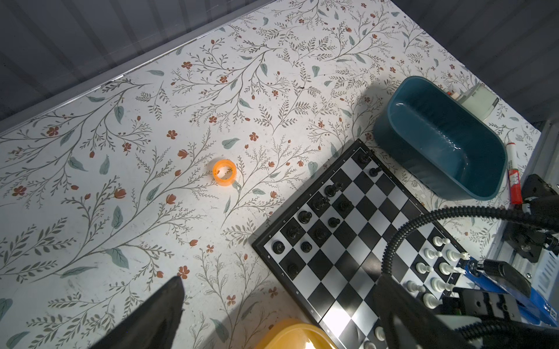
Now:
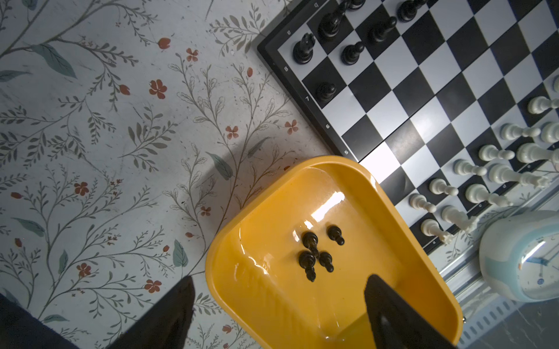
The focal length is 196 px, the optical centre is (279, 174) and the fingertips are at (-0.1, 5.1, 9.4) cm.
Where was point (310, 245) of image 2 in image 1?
out of view
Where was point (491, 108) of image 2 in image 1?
[396, 271]
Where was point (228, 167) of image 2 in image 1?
[225, 330]
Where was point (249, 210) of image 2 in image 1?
out of view
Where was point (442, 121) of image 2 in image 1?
[370, 282]
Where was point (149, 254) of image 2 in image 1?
out of view
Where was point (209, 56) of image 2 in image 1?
[221, 248]
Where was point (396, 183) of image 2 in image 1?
[351, 333]
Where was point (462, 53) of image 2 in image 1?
[368, 241]
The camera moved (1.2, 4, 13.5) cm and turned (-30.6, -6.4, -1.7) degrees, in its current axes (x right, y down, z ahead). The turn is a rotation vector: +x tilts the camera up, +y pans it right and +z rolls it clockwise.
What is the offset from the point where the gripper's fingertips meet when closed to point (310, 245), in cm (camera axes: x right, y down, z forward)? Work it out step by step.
Match in image 1: out of view, so can't triangulate
Estimated depth ≈ 21.6 cm
Right of the camera ≈ 3.4 cm
Down from the camera ≈ 7.3 cm
Offset = (right, down, depth) − fingertips = (3.4, 7.3, 21.6) − (-0.1, 5.1, 9.4) = (3.5, 2.2, 12.2) cm
Would the fingertips close on that exact spot? no
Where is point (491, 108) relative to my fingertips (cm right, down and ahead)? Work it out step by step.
Match in image 1: (396, 271)
Lens distortion: small
With the camera's turn undone = (396, 271) rotated by (30.6, 6.4, 1.7) degrees = (411, 165)
Shift in x = 411 − 491 = -80 px
Pixels from centre = 411 − 279 = 132 px
Depth = (focal length × move right − pixels from centre × move ahead) ÷ shift = (196 × 1.2 − 132 × 13.5) ÷ (-80) = (235.2 − 1782) ÷ (-80) = -1546.8 ÷ (-80) = 19.3 cm
Right of the camera ≈ 20.9 cm
Down from the camera ≈ -6.1 cm
Offset = (right, down, depth) − fingertips = (20.9, -6.1, 19.3) − (-0.1, 5.1, 9.4) = (21.0, -11.2, 9.9) cm
Would the fingertips close on that exact spot? no
